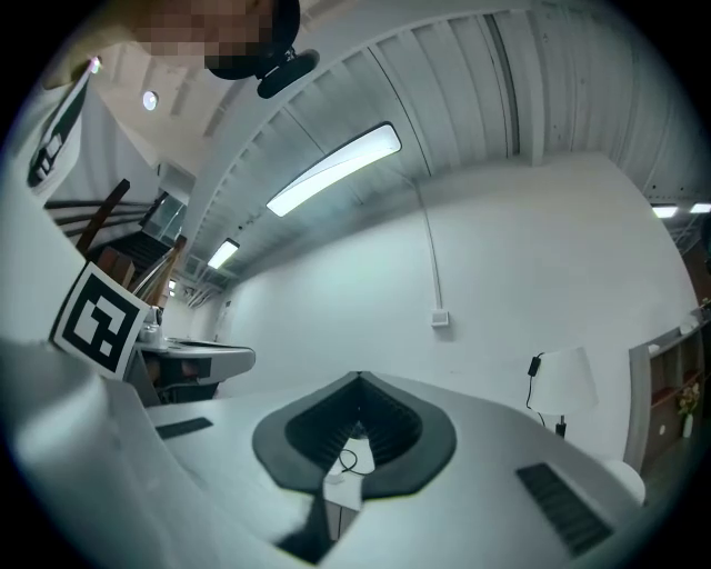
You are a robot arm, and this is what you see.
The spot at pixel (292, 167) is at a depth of one hundred thirty centimetres.
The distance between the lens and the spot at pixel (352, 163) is ninety-five centimetres.
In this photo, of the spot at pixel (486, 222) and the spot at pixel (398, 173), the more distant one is the spot at pixel (398, 173).
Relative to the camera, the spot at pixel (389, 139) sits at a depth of seventy-nine centimetres.
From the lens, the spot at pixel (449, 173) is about one hundred seventeen centimetres away.
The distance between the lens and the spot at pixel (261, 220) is one hundred ninety-one centimetres.
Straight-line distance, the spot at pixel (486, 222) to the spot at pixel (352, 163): ninety-three centimetres.
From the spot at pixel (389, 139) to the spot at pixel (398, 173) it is fifty-nine centimetres.
